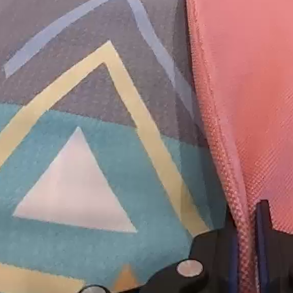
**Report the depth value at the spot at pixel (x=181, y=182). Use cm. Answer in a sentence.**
In camera coordinates, the spot at pixel (x=181, y=182) has a depth of 13.0 centimetres.

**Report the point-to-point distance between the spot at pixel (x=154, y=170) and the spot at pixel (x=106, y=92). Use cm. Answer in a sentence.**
Measured in 3D, the distance from the spot at pixel (x=154, y=170) to the spot at pixel (x=106, y=92) is 4.4 centimetres.

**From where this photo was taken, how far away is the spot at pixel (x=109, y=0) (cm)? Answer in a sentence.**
Relative to the camera, the spot at pixel (x=109, y=0) sits at a depth of 18.7 centimetres.

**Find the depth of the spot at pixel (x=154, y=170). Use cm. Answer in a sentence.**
From the viewpoint of this photo, the spot at pixel (x=154, y=170) is 13.1 centimetres away.

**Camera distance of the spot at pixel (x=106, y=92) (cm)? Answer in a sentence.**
Measured from the camera, the spot at pixel (x=106, y=92) is 14.6 centimetres away.

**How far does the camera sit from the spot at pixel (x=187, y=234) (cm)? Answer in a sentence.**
The range from the camera to the spot at pixel (x=187, y=234) is 11.9 centimetres.

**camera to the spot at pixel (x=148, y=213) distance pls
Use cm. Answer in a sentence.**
The z-distance from the camera to the spot at pixel (x=148, y=213) is 12.1 centimetres.

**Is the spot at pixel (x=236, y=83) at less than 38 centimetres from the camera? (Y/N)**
Y.

